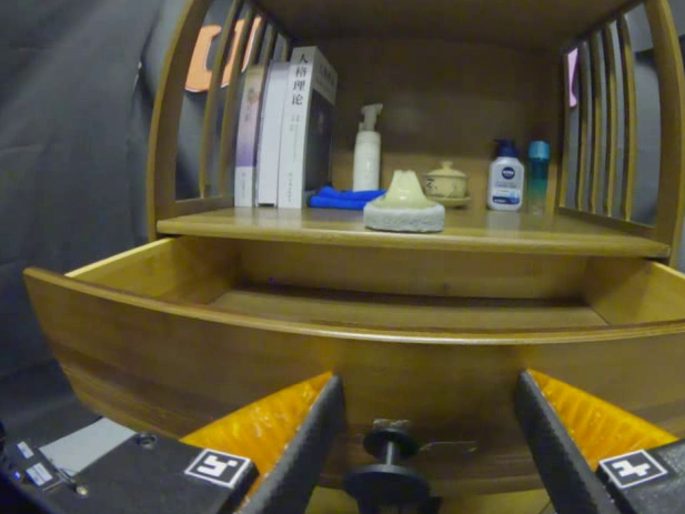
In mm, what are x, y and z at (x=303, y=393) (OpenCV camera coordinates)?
(-18, 60, 129)

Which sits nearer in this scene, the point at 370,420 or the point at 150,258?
the point at 370,420

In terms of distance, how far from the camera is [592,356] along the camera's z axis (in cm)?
11.8

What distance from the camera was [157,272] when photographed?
0.327 m

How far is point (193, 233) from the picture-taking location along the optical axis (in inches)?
13.24

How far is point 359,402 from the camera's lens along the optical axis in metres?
0.145

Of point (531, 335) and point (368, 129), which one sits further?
point (368, 129)

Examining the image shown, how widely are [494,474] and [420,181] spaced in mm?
556

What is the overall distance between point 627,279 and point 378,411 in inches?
13.12

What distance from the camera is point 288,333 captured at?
0.143 metres

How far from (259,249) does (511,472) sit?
0.428m

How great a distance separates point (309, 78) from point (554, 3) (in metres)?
0.385

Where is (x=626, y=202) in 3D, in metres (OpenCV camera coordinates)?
(0.335, -0.074, 0.325)

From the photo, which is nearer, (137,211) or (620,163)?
(620,163)

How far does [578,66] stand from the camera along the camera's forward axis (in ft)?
1.343

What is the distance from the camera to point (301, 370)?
146mm

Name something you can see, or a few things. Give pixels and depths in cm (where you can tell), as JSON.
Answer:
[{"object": "shelf roof stand upright books", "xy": [282, 127], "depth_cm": 47.1}, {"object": "countertop", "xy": [493, 233]}, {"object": "small lidded pot", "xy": [446, 181], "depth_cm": 52.8}, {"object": "blue cloth", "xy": [343, 198], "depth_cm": 50.2}, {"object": "white pump bottle", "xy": [366, 150], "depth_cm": 57.2}, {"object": "teal bottle", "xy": [537, 167], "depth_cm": 52.3}]

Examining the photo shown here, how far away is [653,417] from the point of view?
0.117 meters
